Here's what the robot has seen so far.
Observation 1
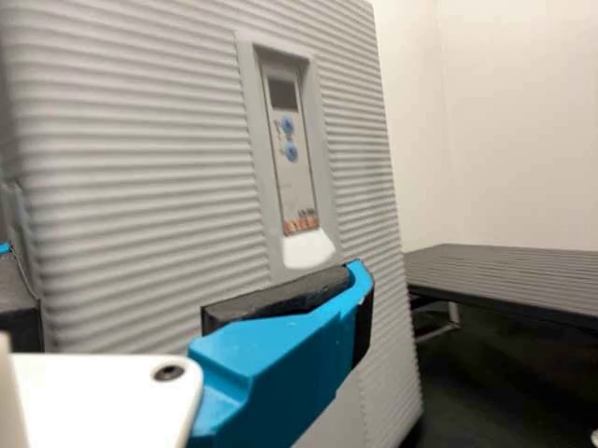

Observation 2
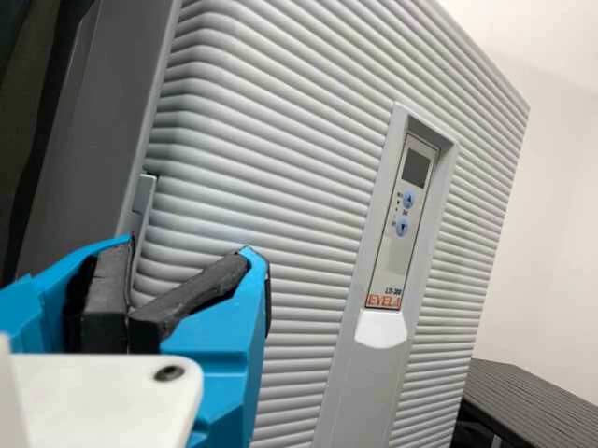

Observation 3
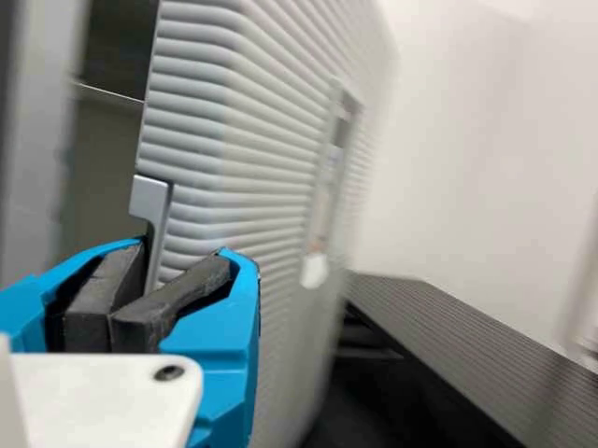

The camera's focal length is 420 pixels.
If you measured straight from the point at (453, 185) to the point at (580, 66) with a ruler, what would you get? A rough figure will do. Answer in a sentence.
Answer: Measured in 3D, the distance from the point at (453, 185) to the point at (580, 66) is 309 millimeters.
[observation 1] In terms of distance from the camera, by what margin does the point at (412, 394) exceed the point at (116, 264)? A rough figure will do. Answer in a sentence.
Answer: Depth-wise, the point at (412, 394) exceeds the point at (116, 264) by 209 millimeters.
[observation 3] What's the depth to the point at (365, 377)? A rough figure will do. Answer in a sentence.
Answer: From the lens, the point at (365, 377) is about 658 millimeters away.
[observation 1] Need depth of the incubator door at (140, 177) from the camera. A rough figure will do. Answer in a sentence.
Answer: Relative to the camera, the incubator door at (140, 177) sits at a depth of 203 millimeters.
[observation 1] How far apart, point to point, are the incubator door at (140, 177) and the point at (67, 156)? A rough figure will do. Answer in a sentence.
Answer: The point at (67, 156) lies at a distance from the incubator door at (140, 177) of about 32 millimeters.
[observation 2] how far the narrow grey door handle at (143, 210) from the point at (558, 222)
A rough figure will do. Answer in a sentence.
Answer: Going straight from the narrow grey door handle at (143, 210) to the point at (558, 222) covers 875 millimeters.
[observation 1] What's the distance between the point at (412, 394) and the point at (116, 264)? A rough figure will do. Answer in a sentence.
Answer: The actual distance between the point at (412, 394) and the point at (116, 264) is close to 320 millimeters.
